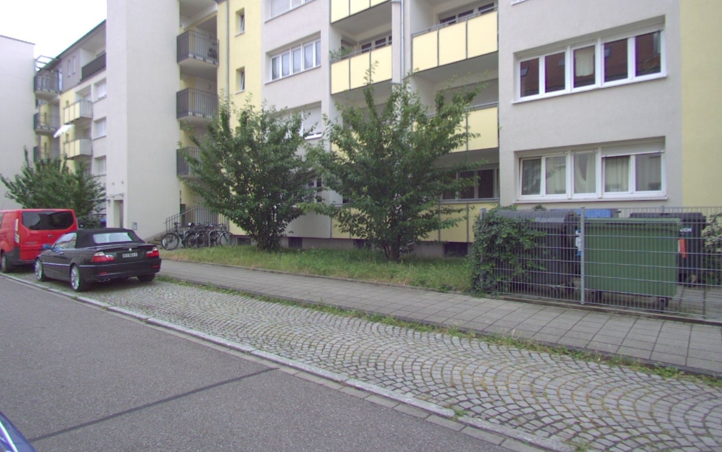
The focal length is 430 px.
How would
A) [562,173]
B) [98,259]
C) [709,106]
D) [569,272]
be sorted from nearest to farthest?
[569,272] → [98,259] → [709,106] → [562,173]

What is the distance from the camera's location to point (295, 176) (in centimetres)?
1569

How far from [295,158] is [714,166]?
11008 millimetres

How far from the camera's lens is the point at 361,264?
10.4 metres

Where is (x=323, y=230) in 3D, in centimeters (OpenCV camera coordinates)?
(-152, 18, 1695)

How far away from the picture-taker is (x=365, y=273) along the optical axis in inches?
377

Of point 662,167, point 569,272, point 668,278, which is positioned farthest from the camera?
point 662,167

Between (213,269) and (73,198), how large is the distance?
2010cm

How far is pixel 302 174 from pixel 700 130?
11123 mm

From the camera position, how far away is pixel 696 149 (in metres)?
9.90

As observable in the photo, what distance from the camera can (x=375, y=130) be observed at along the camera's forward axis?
10.0 m

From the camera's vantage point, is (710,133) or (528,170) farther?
(528,170)

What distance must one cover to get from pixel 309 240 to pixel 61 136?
101 ft

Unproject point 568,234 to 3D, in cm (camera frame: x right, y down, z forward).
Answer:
(332, 12, 707)

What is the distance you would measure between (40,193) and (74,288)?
2116cm

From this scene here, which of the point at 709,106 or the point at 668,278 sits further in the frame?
the point at 709,106

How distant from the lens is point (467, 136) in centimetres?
1120

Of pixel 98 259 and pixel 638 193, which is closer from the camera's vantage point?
pixel 98 259

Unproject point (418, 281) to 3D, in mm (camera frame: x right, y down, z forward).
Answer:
(1126, 1078, 8659)

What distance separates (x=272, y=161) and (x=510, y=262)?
812cm

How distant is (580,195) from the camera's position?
11.7 meters

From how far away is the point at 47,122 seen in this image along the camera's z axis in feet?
127

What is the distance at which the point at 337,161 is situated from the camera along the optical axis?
37.2 feet
